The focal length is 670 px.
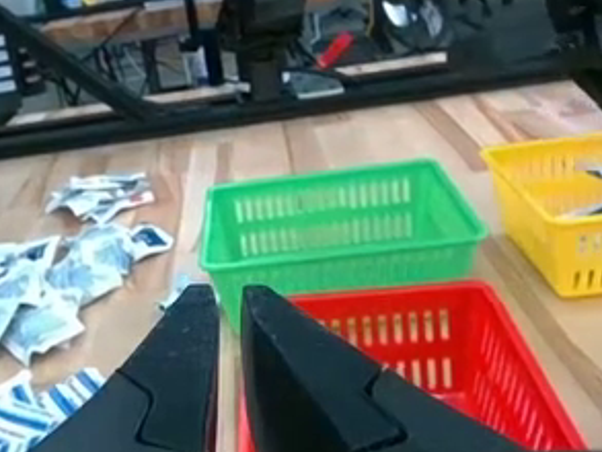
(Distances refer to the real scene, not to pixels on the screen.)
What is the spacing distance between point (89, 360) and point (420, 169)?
0.242 m

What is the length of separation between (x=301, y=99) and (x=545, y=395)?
0.535m

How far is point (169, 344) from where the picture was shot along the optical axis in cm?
8.3

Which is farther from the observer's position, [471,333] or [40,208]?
[40,208]

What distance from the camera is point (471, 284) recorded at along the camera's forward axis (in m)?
0.322

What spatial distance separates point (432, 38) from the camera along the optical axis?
12.407ft

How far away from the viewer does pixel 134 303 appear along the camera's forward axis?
0.429m

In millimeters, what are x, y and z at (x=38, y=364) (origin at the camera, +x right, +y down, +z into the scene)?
(-155, 83, 376)

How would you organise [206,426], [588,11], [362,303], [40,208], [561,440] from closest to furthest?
[206,426]
[561,440]
[362,303]
[588,11]
[40,208]

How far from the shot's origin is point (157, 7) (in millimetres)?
1606

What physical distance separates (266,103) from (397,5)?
3.173 m

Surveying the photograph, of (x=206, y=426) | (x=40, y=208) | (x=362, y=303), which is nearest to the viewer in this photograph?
(x=206, y=426)

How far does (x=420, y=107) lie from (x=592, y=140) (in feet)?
0.881

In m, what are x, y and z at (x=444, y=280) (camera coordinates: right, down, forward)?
(0.073, 0.028, 0.370)

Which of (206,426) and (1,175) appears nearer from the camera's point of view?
(206,426)

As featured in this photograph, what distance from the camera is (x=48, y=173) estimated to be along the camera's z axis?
2.207ft

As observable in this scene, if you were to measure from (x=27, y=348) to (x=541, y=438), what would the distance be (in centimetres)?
27.9

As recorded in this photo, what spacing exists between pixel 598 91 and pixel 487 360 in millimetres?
178

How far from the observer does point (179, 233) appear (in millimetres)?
516

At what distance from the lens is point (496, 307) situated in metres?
0.306

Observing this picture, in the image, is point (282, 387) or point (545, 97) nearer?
point (282, 387)

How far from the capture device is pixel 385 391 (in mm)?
73

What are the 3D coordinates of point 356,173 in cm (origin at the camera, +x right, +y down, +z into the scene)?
(3.5, -3.5, 45.8)
